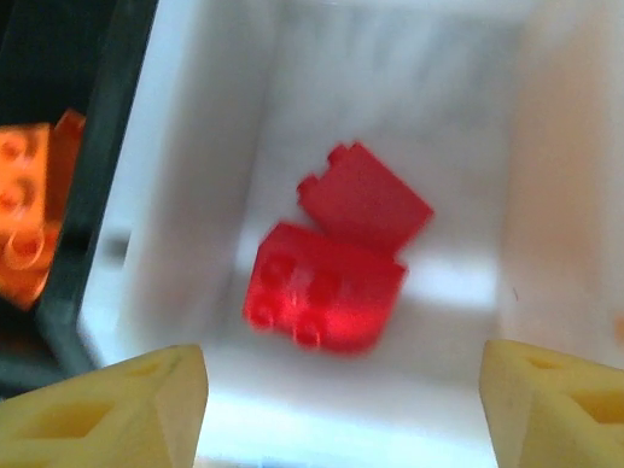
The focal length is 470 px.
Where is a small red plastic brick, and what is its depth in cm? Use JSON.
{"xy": [322, 291], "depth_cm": 14.6}
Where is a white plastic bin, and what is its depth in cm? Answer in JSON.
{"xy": [459, 34], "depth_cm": 19.2}
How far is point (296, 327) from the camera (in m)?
0.147
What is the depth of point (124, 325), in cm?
10.4
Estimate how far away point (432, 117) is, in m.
0.187
